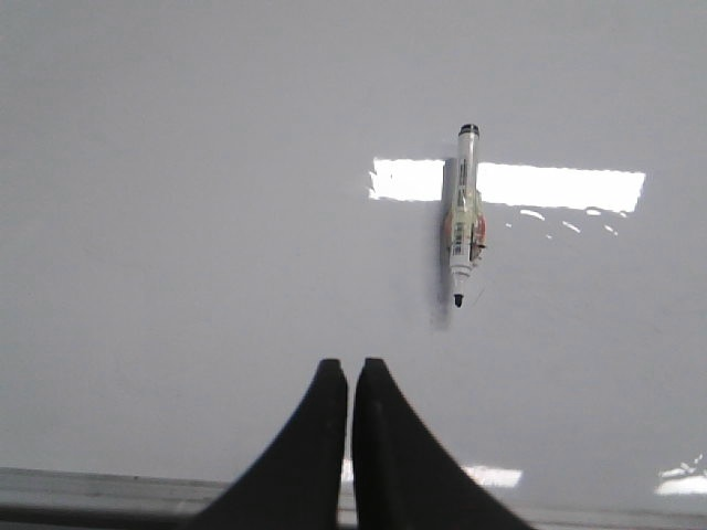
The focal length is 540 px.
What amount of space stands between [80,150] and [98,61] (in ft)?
0.264

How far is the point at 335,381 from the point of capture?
0.101 m

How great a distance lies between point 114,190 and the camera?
1.236ft

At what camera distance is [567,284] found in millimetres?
389

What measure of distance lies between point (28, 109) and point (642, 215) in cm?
46.1

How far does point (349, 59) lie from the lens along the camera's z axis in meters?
0.449

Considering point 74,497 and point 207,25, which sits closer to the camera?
point 74,497

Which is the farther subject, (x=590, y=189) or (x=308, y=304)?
(x=590, y=189)

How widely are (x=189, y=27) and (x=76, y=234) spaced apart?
19.4 cm

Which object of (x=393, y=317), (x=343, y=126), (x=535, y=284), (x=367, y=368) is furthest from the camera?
(x=343, y=126)

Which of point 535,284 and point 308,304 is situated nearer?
point 308,304

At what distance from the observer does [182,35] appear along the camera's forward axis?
43.8cm

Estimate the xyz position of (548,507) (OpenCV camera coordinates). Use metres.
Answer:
(0.115, 0.157, 0.327)

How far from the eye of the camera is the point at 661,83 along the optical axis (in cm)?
47.4

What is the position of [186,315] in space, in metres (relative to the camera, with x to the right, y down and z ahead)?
(-0.107, 0.046, 0.347)

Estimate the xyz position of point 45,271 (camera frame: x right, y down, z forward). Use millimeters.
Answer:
(-195, 18, 348)

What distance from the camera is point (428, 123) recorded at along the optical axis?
1.420ft

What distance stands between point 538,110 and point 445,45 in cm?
9.6

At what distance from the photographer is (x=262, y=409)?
33.0 centimetres

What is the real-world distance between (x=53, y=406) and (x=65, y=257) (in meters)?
0.093

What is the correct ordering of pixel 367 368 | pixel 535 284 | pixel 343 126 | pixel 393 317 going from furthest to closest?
pixel 343 126
pixel 535 284
pixel 393 317
pixel 367 368

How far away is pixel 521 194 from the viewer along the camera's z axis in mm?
416

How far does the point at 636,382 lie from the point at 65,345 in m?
0.364
